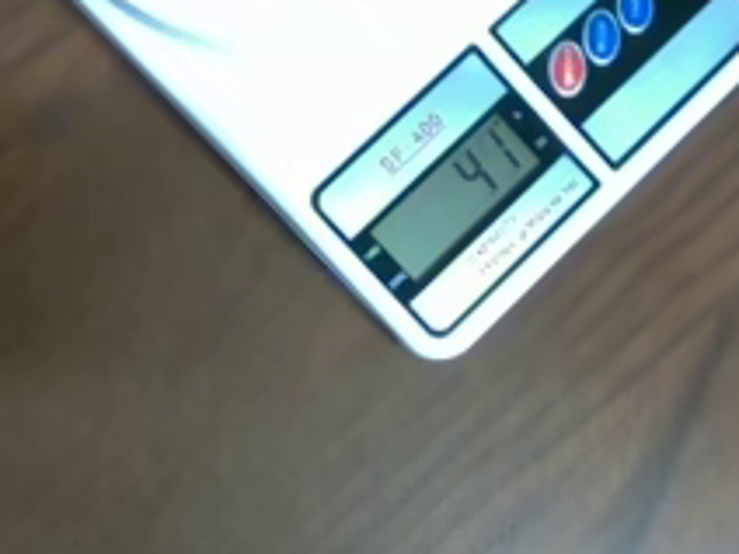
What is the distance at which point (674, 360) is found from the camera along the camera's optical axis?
13.67 inches

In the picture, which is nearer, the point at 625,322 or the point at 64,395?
the point at 64,395

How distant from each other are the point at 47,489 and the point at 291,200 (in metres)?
0.109

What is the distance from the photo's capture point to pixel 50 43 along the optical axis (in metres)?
0.345

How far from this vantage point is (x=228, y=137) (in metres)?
0.321

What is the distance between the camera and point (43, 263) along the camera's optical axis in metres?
0.332

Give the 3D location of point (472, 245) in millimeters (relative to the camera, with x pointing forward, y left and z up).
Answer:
(329, -29, 9)

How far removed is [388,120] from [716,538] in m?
0.157

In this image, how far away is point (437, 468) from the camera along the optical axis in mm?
333

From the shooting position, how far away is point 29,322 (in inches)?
12.90

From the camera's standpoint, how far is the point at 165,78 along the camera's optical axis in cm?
32.3

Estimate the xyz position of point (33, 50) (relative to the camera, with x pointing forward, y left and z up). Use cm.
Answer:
(34.4, 10.3, 6.9)

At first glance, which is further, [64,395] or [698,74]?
[698,74]

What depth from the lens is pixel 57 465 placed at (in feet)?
1.052

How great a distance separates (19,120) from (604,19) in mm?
177

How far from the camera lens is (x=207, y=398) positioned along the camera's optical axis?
329 millimetres

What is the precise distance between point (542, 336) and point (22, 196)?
161 mm

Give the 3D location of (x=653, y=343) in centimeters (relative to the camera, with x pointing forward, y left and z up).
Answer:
(34.7, -8.5, -2.0)

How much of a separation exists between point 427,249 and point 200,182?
72 mm

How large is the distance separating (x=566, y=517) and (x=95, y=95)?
0.621 feet
